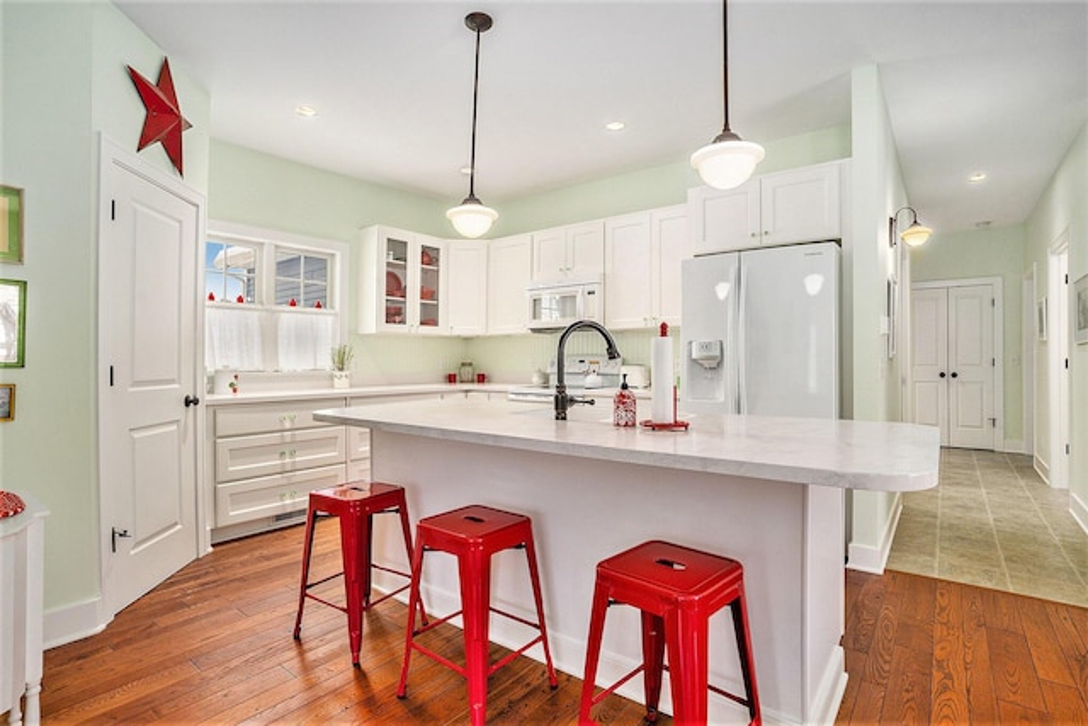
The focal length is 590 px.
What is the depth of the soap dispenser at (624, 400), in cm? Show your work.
Edges: (625, 374), (624, 427)
Physical size ≈ 18.1 cm
Size in pixels = √((625 - 624)² + (427 - 374)²) = 53 px
Distance = focal length · physical size / size in pixels = 590 · 18.1 / 53 = 201.5 cm
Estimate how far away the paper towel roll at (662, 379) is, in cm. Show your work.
Edges: (663, 335), (662, 423)
Physical size ≈ 28.1 cm
Size in pixels = √((663 - 662)² + (423 - 335)²) = 88 px
Distance = focal length · physical size / size in pixels = 590 · 28.1 / 88 = 188.4 cm
